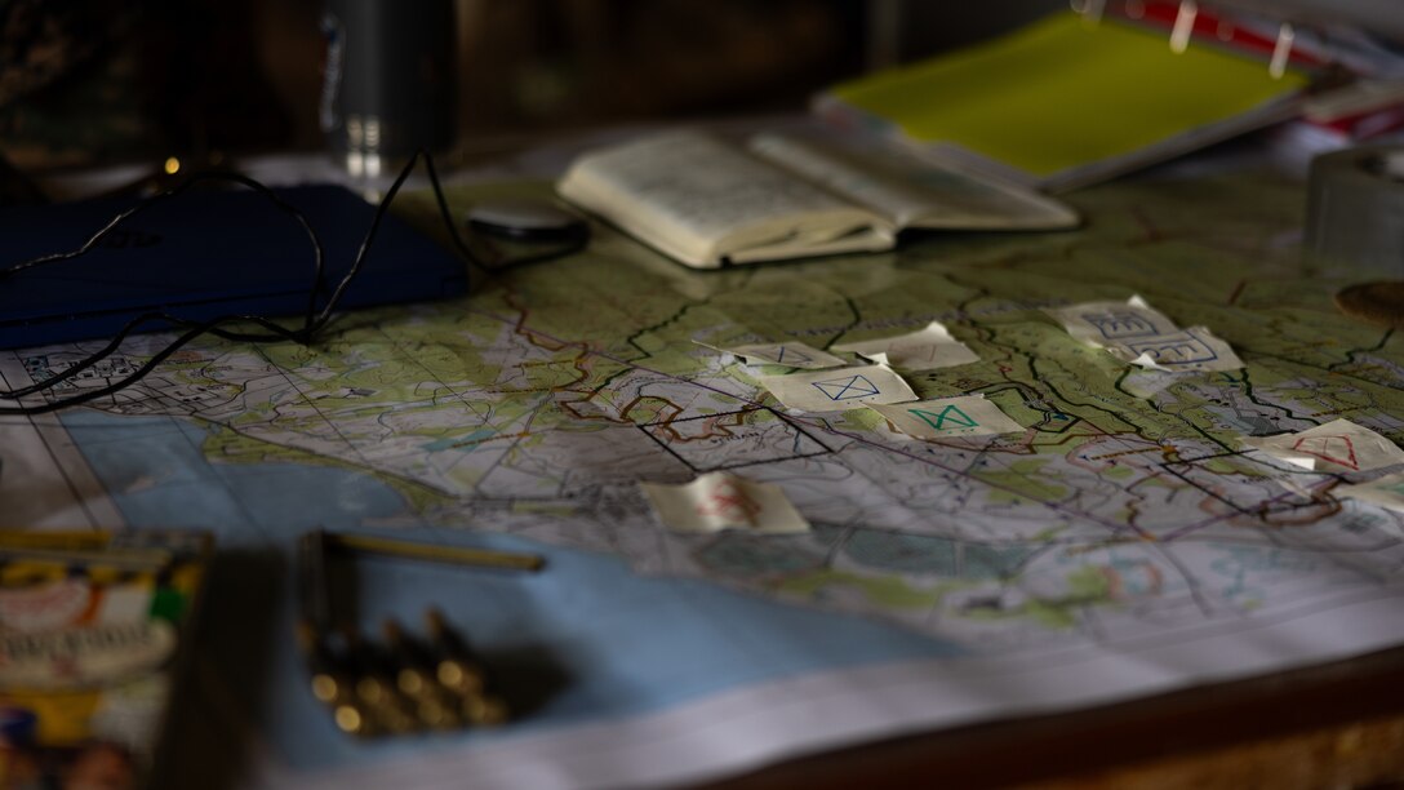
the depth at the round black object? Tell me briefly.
1.019 m.
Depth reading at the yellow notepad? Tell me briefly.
1.252 m, roughly.
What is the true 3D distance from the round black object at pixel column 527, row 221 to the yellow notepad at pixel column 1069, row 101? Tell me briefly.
roughly 0.383 m
